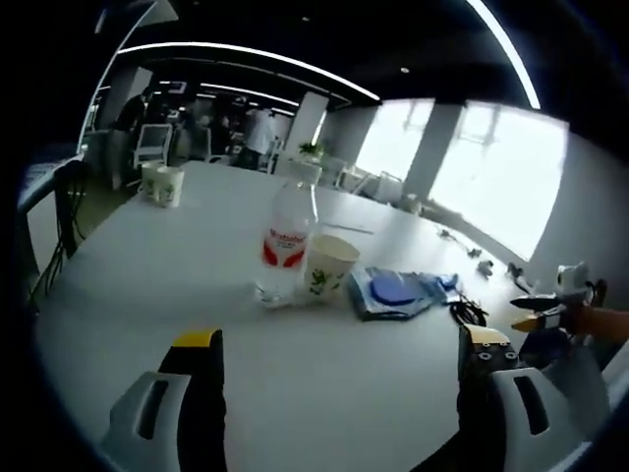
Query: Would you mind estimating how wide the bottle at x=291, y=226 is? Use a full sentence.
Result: The physical width of the bottle at x=291, y=226 comes out to 48 mm.
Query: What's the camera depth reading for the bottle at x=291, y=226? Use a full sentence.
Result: Relative to the camera, the bottle at x=291, y=226 sits at a depth of 207 mm.
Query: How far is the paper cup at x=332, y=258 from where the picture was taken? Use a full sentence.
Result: The camera is separated from the paper cup at x=332, y=258 by 253 mm.
